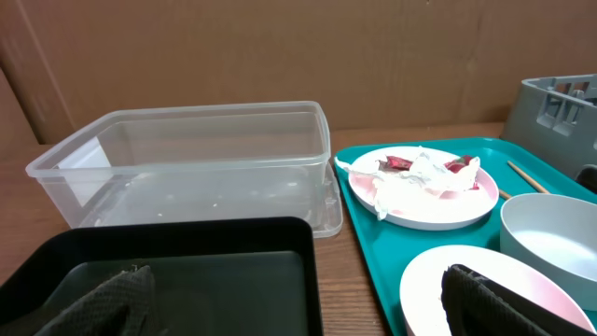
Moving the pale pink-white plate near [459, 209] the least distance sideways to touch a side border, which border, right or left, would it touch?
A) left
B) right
B
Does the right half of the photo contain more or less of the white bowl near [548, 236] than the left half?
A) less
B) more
B
